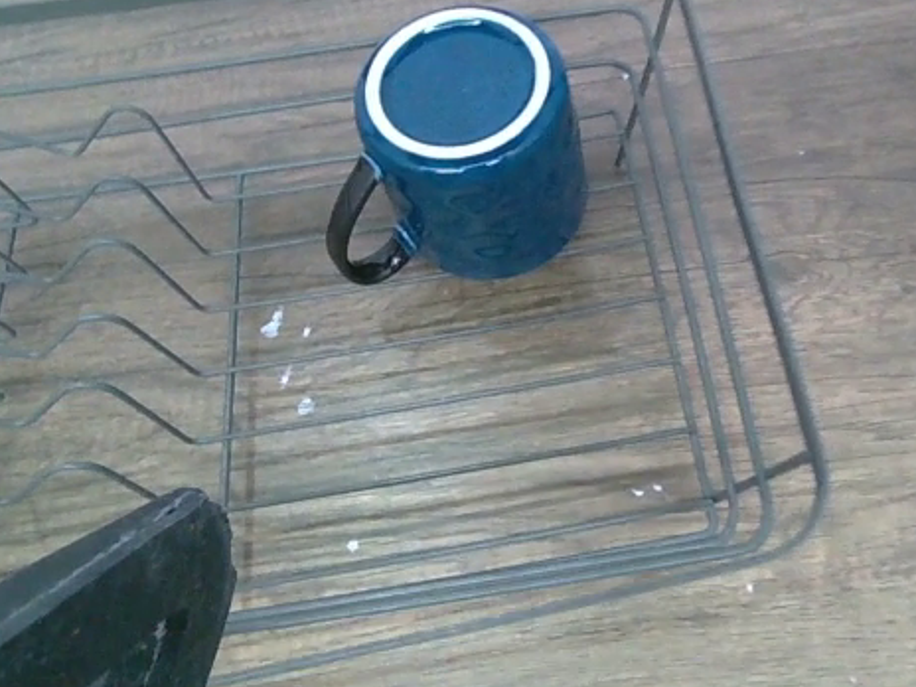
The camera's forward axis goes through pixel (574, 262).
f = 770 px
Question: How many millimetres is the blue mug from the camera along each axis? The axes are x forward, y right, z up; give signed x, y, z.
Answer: 283, -40, 51

